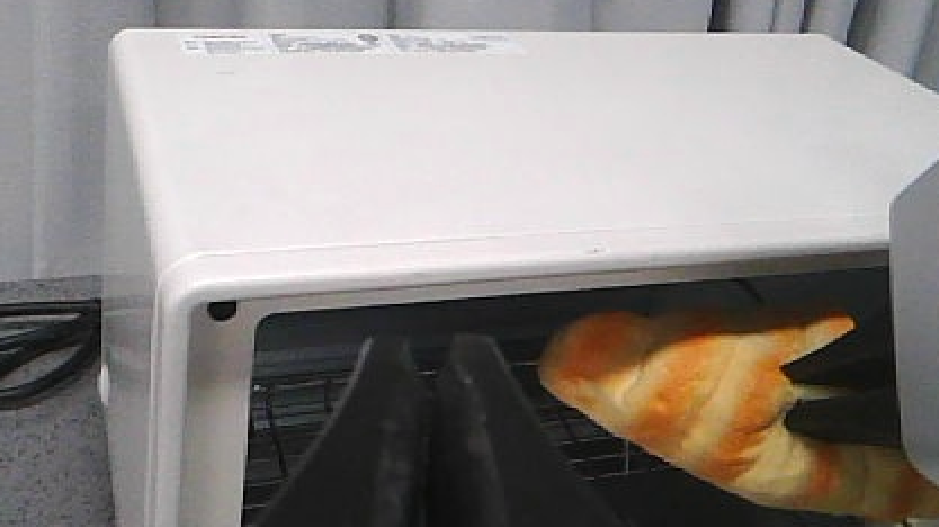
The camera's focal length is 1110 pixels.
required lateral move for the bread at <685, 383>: right
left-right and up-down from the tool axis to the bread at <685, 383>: right by 79 millimetres, down by 124 millimetres
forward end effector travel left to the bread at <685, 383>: 185 millimetres
